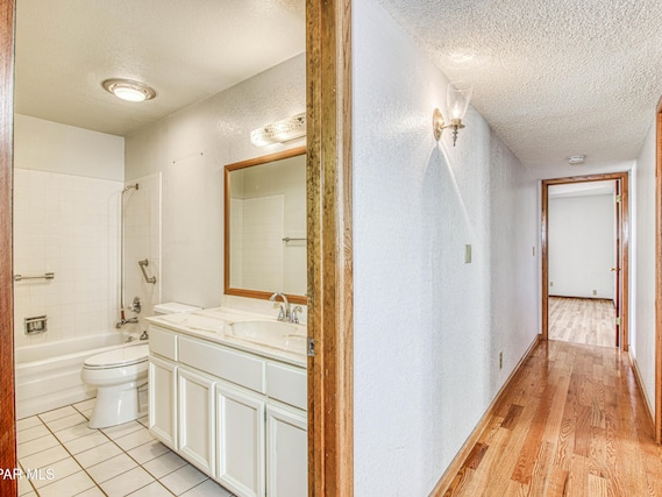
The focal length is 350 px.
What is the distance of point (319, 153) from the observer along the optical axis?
114 cm

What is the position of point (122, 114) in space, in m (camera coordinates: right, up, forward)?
(-1.76, 1.13, 3.07)

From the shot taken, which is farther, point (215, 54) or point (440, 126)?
point (215, 54)

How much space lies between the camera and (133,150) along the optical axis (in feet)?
11.6

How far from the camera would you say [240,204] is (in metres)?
2.46

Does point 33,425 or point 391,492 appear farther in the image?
point 33,425

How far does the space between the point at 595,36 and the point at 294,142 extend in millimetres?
1516

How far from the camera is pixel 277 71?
2.19 m

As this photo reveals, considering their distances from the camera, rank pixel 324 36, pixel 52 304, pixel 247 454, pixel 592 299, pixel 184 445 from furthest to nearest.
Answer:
pixel 592 299 > pixel 52 304 > pixel 184 445 > pixel 247 454 > pixel 324 36

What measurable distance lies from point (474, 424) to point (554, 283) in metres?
7.15

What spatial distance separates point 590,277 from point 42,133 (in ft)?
31.0

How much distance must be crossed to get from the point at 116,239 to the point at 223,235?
1.81 meters

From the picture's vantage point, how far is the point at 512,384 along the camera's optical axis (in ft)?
10.0

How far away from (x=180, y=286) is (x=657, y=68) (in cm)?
332

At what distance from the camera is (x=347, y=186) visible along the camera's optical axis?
1144 millimetres

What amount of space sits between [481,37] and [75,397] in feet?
12.5

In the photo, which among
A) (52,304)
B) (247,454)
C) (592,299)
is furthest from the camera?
(592,299)

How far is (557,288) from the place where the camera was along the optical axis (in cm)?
794

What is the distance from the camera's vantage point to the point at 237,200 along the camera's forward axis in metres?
2.47

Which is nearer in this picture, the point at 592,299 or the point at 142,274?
the point at 142,274

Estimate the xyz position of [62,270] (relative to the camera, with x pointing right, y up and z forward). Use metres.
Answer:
(-2.46, -0.20, 3.36)

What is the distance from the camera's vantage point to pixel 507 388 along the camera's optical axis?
117 inches

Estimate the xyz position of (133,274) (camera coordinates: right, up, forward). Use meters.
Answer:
(-1.90, -0.25, 3.48)
